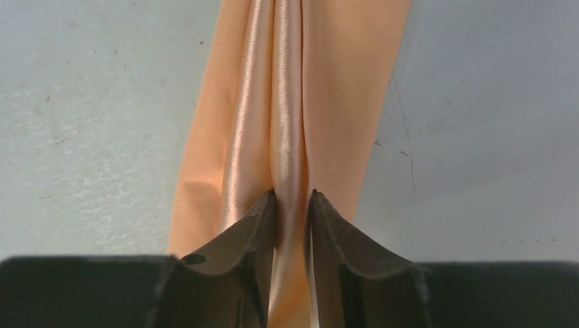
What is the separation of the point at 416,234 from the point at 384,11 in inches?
5.48

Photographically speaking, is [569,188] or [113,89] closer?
[113,89]

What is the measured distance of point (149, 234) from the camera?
0.172 metres

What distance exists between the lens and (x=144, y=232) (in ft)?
0.563

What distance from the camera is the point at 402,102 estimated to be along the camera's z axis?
172mm

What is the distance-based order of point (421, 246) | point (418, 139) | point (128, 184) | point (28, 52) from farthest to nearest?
point (421, 246) → point (418, 139) → point (128, 184) → point (28, 52)

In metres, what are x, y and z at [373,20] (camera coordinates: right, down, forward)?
(0.041, -0.070, 0.152)

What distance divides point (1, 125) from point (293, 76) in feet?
0.432

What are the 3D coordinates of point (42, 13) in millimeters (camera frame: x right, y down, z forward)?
(-102, -62, 129)

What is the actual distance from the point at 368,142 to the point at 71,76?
5.77 inches

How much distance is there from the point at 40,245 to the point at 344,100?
17.4cm

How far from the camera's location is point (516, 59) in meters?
0.176

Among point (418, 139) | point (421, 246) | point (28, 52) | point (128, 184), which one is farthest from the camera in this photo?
point (421, 246)

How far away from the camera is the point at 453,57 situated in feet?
0.552

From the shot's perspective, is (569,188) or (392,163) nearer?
(392,163)

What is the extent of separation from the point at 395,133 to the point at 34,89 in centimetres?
17.8

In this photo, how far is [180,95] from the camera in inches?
5.92

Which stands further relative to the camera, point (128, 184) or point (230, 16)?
point (128, 184)

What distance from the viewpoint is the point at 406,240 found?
0.208m

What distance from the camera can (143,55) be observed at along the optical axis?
0.141 meters

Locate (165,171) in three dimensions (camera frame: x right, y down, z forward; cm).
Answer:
(-6.3, 0.4, 16.2)

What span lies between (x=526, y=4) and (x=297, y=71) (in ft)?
0.442

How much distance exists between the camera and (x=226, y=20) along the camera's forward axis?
0.458 feet
